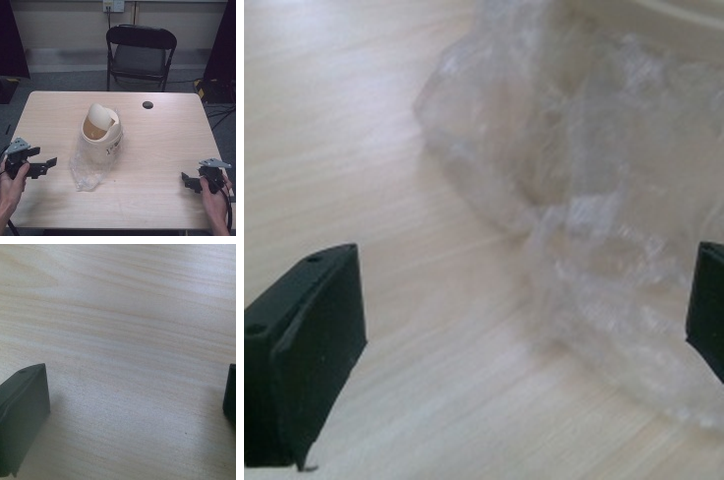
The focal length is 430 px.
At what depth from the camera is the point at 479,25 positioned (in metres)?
0.225

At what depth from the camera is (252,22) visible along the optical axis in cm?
35.9

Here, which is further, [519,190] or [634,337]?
[519,190]

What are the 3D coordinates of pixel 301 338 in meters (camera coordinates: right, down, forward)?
(-0.029, 0.016, 0.069)

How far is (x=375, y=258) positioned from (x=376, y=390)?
0.231 feet

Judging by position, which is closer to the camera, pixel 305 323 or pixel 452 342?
pixel 305 323

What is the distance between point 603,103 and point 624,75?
0.014 m

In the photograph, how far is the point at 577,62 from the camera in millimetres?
184

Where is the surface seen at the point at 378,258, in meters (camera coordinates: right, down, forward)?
(-0.056, 0.010, 0.229)

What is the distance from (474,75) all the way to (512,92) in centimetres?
3.2

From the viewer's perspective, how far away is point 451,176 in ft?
0.897

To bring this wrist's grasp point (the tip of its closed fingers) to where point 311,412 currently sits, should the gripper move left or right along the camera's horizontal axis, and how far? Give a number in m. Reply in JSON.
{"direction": "left", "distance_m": 0.039}

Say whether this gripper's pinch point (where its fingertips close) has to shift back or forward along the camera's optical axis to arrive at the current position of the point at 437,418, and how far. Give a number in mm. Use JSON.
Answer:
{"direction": "forward", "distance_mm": 70}

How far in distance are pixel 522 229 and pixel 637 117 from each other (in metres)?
0.093

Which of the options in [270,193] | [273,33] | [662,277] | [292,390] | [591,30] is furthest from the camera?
[273,33]

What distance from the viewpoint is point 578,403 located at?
0.195m

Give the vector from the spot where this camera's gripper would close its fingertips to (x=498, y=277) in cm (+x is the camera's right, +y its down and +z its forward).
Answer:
(-0.2, 1.3, 11.9)

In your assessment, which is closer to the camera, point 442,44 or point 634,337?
point 634,337

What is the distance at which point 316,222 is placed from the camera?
23.8 cm

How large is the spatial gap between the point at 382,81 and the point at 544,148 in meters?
0.176

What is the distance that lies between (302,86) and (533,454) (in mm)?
285

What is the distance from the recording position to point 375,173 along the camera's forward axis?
10.54 inches

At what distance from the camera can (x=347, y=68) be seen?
33.4 centimetres

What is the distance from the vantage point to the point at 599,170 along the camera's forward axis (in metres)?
0.195

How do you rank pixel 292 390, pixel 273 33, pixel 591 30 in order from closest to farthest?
pixel 292 390
pixel 591 30
pixel 273 33

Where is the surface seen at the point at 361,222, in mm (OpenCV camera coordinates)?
(-69, -10, 242)

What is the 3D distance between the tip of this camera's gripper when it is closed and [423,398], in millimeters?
104
